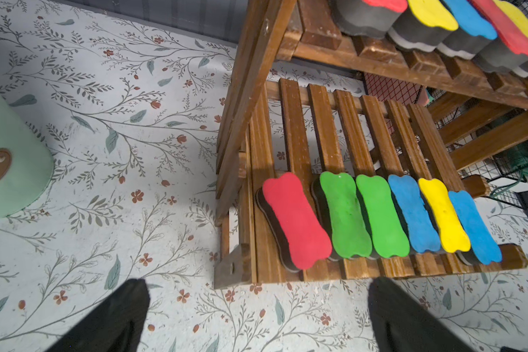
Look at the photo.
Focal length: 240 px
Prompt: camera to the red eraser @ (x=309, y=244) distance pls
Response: 18.1 centimetres.

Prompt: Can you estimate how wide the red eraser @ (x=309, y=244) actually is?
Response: 3.1 centimetres.

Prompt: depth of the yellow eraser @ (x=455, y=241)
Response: 22.5 centimetres.

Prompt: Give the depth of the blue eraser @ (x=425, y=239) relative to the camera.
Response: 21.6 centimetres.

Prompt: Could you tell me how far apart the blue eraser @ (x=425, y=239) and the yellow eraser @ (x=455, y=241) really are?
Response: 3.7 centimetres.

